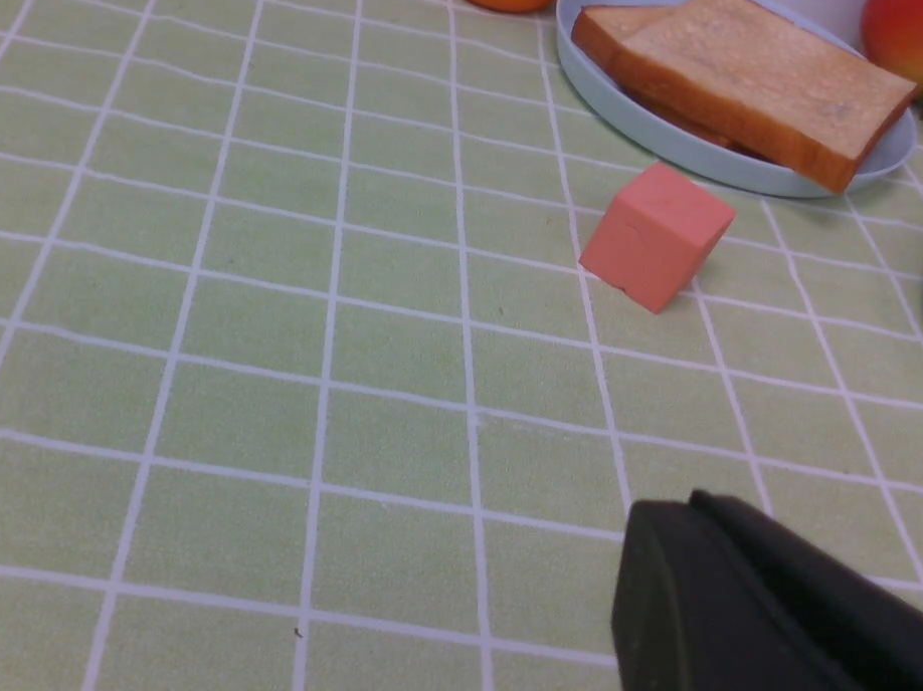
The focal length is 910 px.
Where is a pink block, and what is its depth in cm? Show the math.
Position in the image: (655, 237)
Edges: (619, 288), (692, 181)
Span in the image = √((692 - 619)² + (288 - 181)²) = 130 px
Actual span ≈ 4.7 cm
Distance = focal length × actual span / span in the image = 910 × 4.7 / 130 = 32.9 cm
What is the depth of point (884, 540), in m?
0.293
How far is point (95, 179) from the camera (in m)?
0.334
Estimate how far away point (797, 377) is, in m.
0.343
